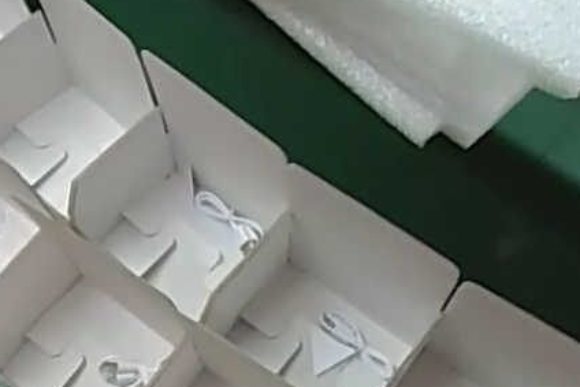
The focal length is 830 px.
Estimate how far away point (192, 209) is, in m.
0.622
